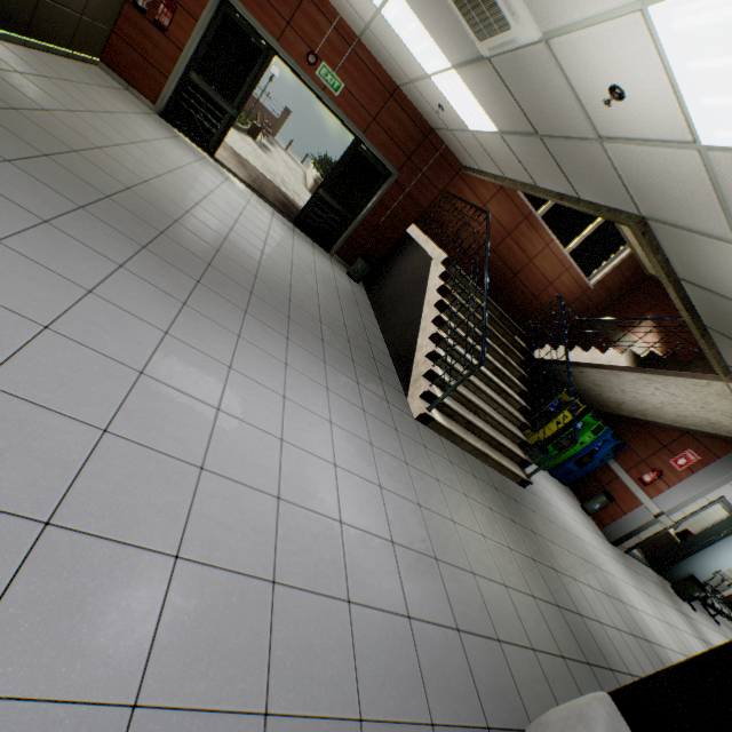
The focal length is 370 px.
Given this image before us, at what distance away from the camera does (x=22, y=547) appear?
1.28 metres

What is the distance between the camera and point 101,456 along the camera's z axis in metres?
1.69

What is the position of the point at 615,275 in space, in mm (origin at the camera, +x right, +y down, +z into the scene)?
(6753, -2457, 9891)

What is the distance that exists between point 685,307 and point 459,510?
3724mm

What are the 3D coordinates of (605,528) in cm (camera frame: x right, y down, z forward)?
(507, 345, 775)

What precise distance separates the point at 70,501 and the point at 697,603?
1419cm

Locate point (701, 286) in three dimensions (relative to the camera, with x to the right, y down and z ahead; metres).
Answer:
(3.58, -0.85, 3.90)

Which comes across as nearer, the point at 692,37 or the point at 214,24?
the point at 692,37

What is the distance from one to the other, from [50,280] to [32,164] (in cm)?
151

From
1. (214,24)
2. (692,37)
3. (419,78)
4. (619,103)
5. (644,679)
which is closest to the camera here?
(692,37)

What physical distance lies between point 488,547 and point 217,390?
307 cm

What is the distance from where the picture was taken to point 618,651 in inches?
162

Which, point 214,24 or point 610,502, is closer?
point 214,24

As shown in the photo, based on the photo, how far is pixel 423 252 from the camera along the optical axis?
738 centimetres

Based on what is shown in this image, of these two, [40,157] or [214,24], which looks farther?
[214,24]

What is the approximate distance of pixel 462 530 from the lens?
360 cm

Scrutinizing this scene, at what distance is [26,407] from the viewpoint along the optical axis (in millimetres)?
1616

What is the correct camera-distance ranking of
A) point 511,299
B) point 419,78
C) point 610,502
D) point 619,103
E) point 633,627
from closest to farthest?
point 619,103
point 633,627
point 419,78
point 610,502
point 511,299

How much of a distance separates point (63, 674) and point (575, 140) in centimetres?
500

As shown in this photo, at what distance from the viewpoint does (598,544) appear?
687 cm

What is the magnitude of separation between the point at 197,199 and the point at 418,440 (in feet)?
14.2

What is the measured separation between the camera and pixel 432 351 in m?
5.30

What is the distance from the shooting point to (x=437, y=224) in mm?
8438
